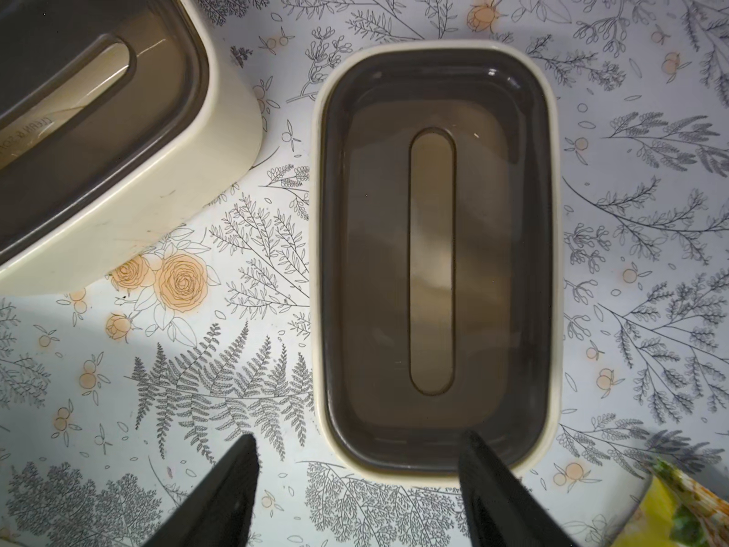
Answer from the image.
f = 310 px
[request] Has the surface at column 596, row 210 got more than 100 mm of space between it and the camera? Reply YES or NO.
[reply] YES
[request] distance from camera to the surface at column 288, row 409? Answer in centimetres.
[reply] About 22 cm
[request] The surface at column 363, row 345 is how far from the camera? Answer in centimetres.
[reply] About 15 cm
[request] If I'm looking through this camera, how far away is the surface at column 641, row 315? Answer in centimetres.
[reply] About 21 cm
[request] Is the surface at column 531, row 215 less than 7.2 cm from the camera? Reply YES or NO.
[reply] NO
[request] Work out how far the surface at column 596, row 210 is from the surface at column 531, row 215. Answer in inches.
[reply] About 4 in
